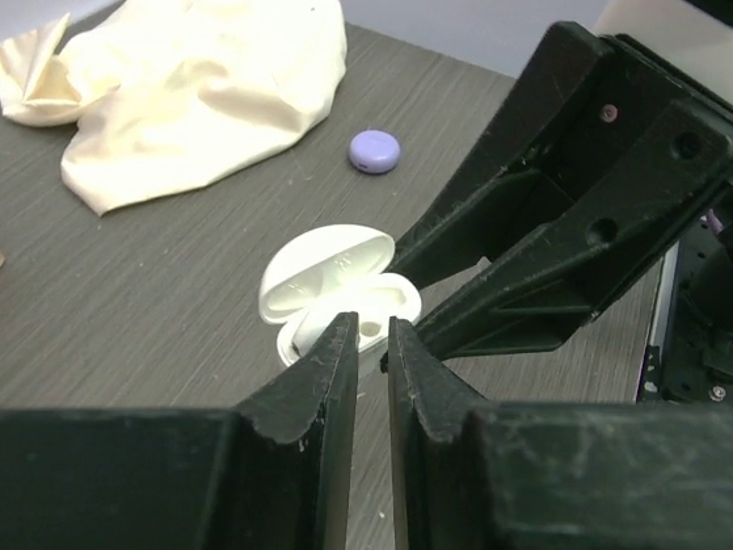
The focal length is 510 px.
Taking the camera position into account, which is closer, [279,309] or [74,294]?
[279,309]

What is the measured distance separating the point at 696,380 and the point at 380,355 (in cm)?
31.5

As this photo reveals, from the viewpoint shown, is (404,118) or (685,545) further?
(404,118)

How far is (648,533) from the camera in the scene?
30 mm

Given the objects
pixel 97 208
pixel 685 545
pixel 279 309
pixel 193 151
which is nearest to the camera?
pixel 685 545

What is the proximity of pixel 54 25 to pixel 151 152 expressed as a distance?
0.605ft

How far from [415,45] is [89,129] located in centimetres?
39.2

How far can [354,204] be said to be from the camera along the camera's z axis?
1.514 feet

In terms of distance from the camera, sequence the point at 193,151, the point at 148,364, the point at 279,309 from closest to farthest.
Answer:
the point at 279,309 → the point at 148,364 → the point at 193,151

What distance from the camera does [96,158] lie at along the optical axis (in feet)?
1.461

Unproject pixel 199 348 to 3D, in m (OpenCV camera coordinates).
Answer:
(-0.117, 0.052, 0.365)

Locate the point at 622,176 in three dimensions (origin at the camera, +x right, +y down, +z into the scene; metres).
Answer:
(0.077, -0.030, 0.152)

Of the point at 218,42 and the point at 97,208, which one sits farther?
the point at 218,42

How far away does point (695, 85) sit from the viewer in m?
0.157

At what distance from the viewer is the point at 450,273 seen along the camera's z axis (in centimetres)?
20.7

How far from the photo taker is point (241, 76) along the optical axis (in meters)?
0.464

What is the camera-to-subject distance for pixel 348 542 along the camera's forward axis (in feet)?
0.972

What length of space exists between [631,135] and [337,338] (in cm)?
12.0

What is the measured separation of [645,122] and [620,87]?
14 millimetres

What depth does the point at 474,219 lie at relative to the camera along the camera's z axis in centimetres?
18.2

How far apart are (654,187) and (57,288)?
1.311 ft

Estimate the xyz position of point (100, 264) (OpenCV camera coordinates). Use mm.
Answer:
(-208, -8, 403)

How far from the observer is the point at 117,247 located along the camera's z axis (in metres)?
0.415
